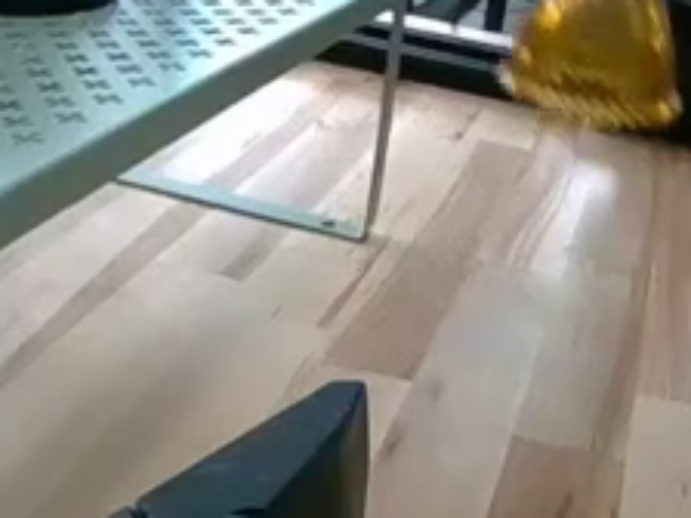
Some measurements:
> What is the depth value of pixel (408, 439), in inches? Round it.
About 15 inches.
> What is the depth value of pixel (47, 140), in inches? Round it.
About 10 inches.
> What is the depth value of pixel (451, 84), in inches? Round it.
About 31 inches.
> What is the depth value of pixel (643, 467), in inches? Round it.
About 15 inches.
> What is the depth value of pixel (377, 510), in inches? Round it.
About 14 inches.
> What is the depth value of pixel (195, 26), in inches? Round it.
About 14 inches.
